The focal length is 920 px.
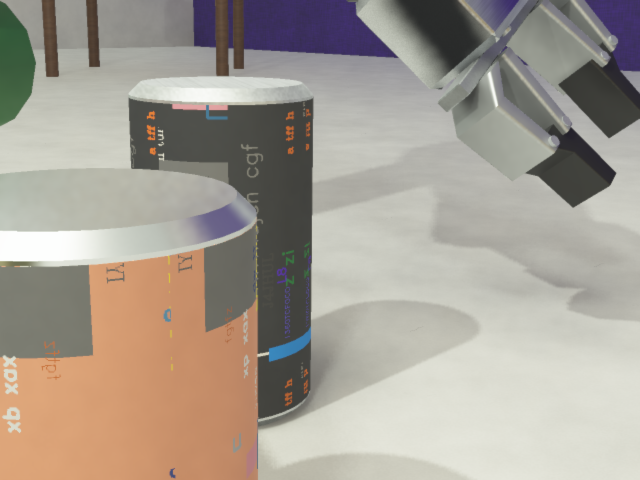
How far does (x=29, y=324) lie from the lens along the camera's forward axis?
15.6cm

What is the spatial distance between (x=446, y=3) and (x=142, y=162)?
13.6 cm

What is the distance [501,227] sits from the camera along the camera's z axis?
0.66 meters

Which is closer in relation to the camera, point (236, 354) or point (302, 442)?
point (236, 354)

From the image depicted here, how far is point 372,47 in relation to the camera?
10.445 feet

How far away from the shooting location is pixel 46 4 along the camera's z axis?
200.9cm

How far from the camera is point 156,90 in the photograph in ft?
1.01

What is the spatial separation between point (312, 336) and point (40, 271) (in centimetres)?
28.2

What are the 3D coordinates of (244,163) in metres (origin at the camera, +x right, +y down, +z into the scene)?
(-0.025, -0.025, 0.307)

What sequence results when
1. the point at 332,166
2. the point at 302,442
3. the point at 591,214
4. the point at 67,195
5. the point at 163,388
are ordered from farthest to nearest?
1. the point at 332,166
2. the point at 591,214
3. the point at 302,442
4. the point at 67,195
5. the point at 163,388

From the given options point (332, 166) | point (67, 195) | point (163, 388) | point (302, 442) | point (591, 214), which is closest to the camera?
point (163, 388)

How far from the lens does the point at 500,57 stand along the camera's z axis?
37.0 cm

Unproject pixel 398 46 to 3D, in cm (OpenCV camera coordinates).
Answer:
(3.3, -8.0, 38.4)

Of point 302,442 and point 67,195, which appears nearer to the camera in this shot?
point 67,195

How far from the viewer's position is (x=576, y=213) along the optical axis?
0.70 metres

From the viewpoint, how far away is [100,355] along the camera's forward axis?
160 mm

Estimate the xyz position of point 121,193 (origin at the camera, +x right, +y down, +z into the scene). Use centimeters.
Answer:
(-4.1, -1.0, 19.0)

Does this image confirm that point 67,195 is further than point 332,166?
No

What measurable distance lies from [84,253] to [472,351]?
0.28 meters

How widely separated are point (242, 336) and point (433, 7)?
0.22 m

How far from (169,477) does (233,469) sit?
1.8 cm

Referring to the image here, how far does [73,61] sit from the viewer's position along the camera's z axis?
2660mm
